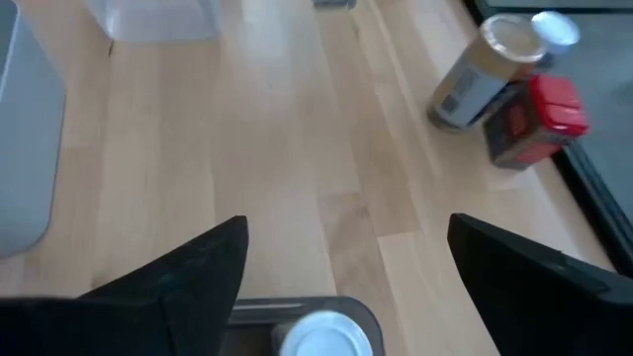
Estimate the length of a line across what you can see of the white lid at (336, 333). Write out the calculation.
Physical size ≈ 3.6 cm
Edge pixels: (289, 333), (363, 333)
Size in pixels = 363 - 289 = 74 px
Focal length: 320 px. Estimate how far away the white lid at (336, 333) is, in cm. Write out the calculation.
Distance = focal length · physical size / size in pixels = 320 · 3.6 / 74 = 15.6 cm
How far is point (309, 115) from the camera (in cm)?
34.9
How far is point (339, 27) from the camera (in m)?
0.420
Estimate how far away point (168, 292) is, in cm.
6.2
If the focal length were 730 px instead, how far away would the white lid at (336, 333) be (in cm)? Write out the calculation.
Distance = focal length · physical size / size in pixels = 730 · 3.6 / 74 = 35.5 cm
